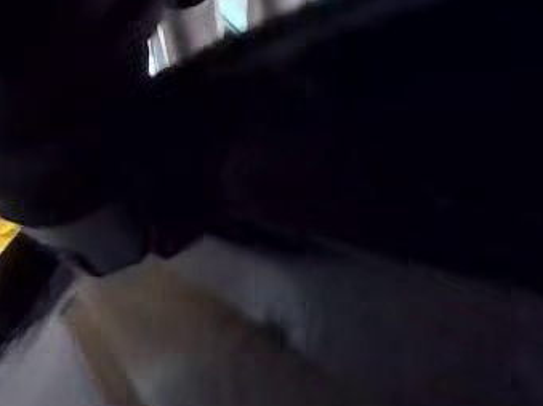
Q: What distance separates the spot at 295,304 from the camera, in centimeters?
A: It's roughly 9.6 cm from the lens.
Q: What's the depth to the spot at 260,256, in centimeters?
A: Maybe 10.0 cm.
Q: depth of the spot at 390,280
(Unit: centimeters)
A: 9.8 cm or so.
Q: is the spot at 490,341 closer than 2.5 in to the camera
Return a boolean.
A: False
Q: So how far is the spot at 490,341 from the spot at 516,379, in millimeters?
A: They're about 9 mm apart.
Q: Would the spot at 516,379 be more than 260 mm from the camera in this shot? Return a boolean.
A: False
